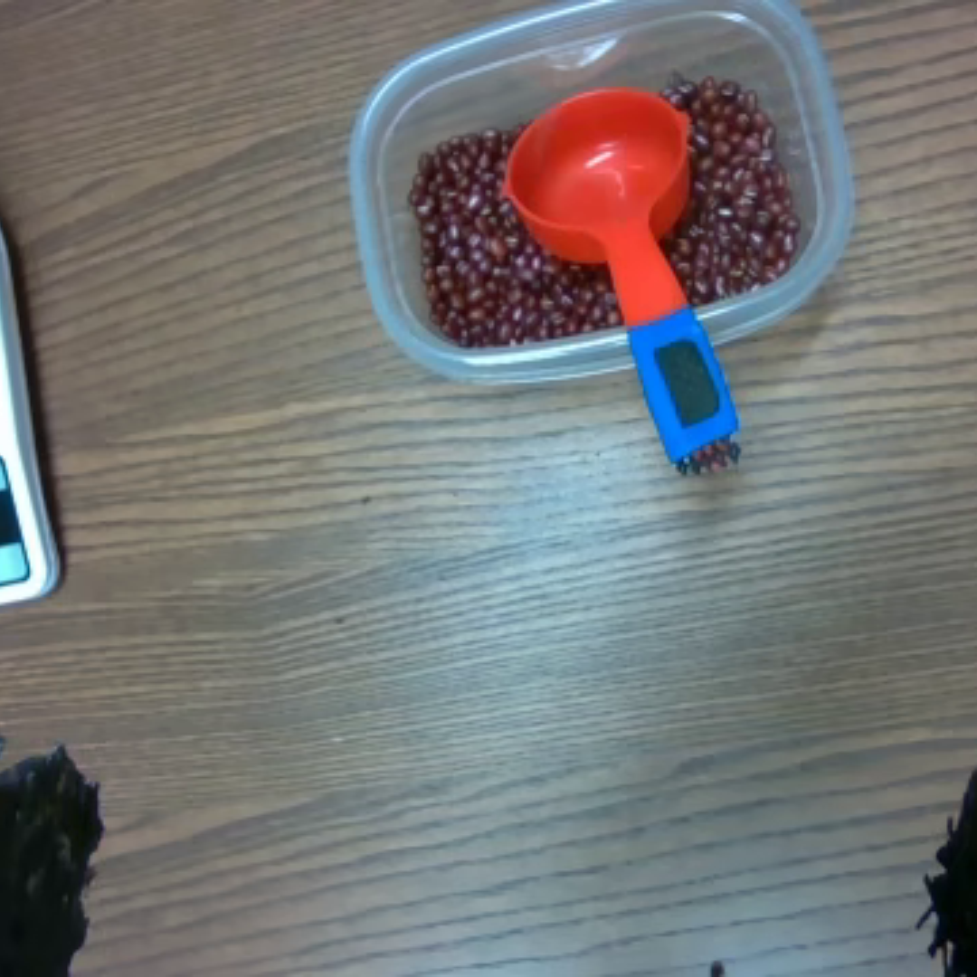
- How far ahead along the tool axis is the red scoop located at column 601, row 169 from the TCP in centimeters?
- 27.9 cm
- Gripper-to-red scoop located at column 601, row 169 alignment offset, please. (Unit: centimeters)
- 2.4 cm right; 4.2 cm up
